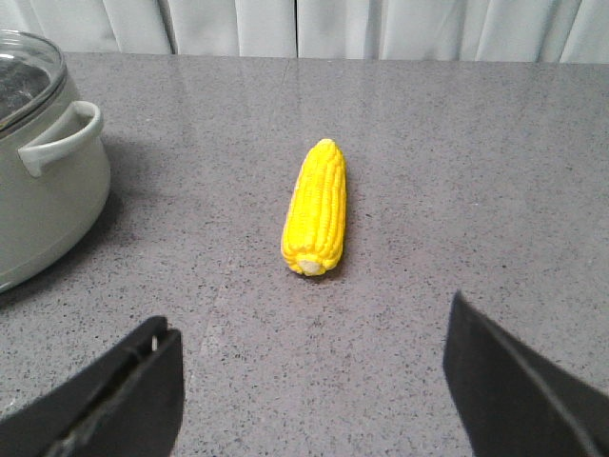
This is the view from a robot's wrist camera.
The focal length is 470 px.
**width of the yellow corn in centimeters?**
about 4.8 cm

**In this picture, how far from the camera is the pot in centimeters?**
about 33.9 cm

